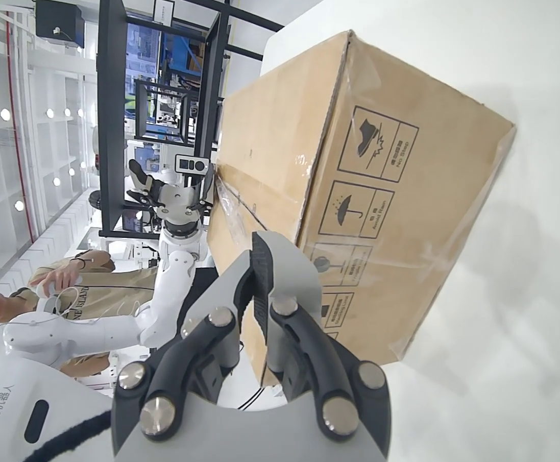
Is the surface at 501,452 less than 13 cm away from where the picture was taken?
nope
Is the surface at 488,394 less than 10 cm away from where the picture was taken?
nope
Is the surface at 184,19 less than 200 cm away from where the picture was taken?
nope
Is the surface at 453,184 less than 24 cm away from where the picture was taken?
yep
Is the surface at 510,134 less than 10 cm away from where the picture was taken?
nope
Is the surface at 518,122 less than 29 cm away from where the picture was taken?
yep
Determine the distance from the surface at 319,124 to the surface at 501,452. No need to be exact.
28 cm
